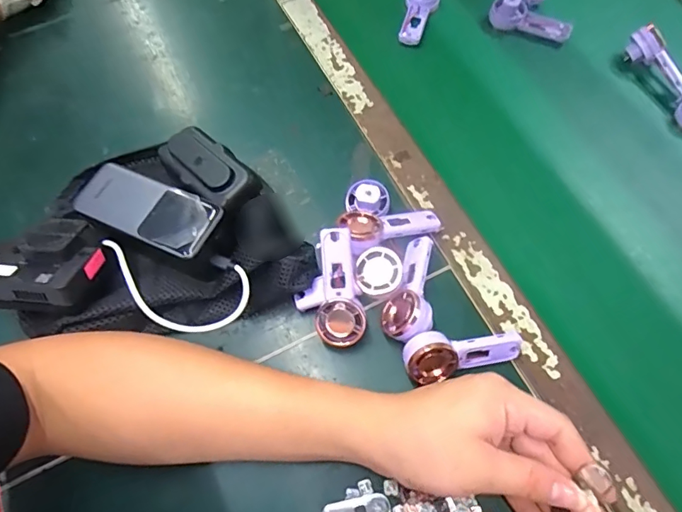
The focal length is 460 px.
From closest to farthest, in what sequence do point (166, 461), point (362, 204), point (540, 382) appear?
point (166, 461) → point (540, 382) → point (362, 204)

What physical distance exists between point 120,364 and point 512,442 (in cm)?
26.5

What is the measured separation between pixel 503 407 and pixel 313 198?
9.89 inches

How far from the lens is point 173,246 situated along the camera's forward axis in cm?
35.9

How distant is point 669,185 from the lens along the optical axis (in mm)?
514

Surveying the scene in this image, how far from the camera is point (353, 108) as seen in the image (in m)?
0.495

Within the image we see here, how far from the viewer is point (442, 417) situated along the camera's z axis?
295mm

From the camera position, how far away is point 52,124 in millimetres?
479

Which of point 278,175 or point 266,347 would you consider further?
point 278,175

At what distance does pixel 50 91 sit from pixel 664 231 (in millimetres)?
698

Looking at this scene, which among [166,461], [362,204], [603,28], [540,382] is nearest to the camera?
[166,461]

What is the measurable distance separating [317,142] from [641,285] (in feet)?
1.365

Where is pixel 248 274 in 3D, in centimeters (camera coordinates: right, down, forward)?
(-7.5, 1.5, 37.9)

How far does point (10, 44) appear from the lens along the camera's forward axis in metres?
0.520

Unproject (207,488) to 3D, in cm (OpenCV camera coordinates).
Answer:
(-10.2, 17.7, 35.2)

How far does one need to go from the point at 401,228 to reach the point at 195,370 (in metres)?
0.204

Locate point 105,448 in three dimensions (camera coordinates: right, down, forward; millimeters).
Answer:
(-160, 131, 317)

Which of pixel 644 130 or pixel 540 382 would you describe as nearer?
pixel 540 382

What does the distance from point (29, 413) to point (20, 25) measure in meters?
0.461

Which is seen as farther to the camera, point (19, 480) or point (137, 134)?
point (137, 134)

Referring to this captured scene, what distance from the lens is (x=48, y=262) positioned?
0.366m

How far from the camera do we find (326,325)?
372 mm

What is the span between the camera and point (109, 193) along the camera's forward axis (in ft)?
1.283
